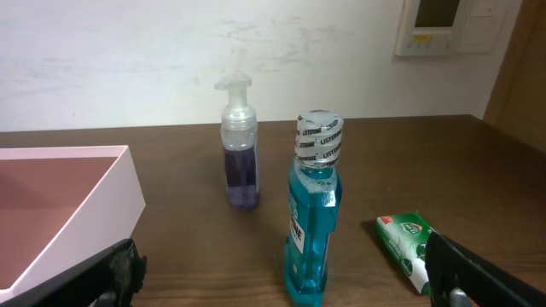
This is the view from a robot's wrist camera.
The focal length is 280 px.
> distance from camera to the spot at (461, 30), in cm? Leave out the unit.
57.0
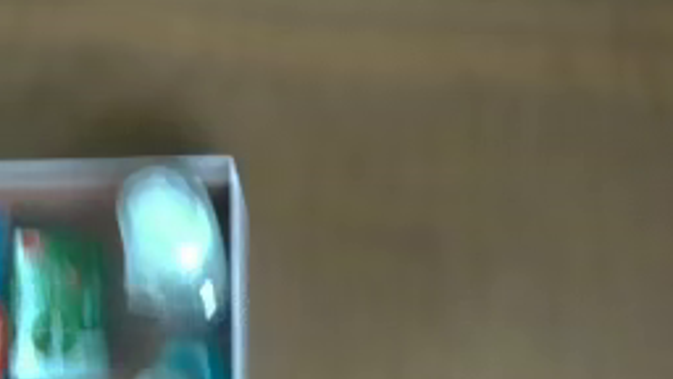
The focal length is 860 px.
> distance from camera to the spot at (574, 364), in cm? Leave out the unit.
54.4
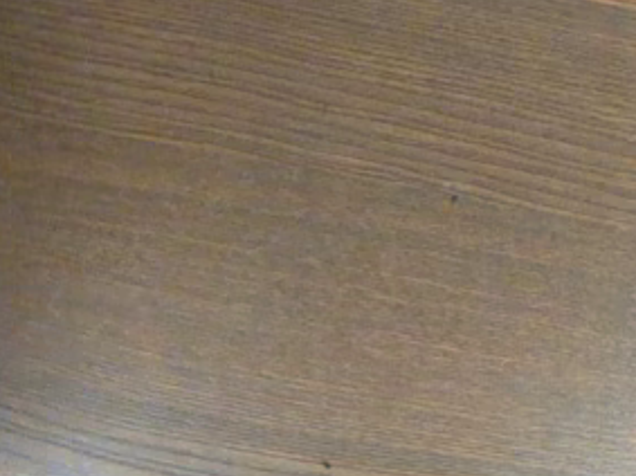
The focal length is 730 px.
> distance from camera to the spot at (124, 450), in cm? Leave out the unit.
37.8
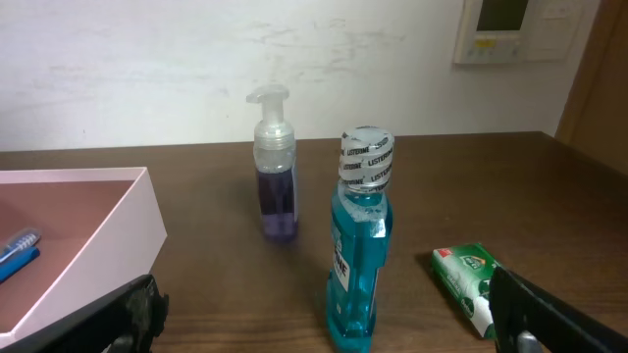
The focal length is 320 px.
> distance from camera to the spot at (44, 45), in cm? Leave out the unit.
51.3
